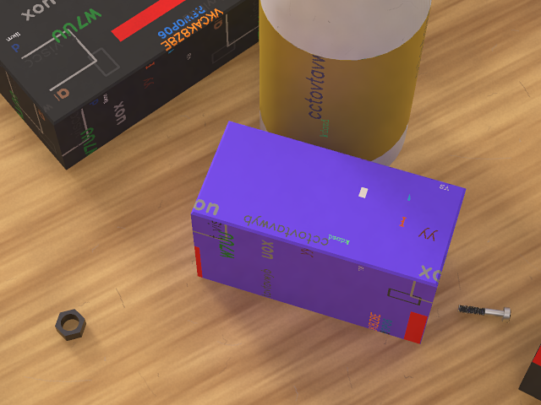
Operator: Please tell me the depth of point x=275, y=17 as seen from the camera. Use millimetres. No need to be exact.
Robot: 416
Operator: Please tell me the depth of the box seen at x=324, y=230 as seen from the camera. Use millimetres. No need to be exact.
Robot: 426
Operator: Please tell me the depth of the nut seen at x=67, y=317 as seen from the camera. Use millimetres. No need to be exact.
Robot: 464
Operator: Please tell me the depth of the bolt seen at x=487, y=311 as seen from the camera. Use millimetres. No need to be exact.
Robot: 464
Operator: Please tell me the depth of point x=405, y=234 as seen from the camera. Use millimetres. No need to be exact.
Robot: 425
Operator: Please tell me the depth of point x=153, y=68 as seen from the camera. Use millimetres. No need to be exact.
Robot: 484
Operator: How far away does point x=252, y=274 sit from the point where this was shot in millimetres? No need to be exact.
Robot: 456
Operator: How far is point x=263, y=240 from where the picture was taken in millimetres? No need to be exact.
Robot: 429
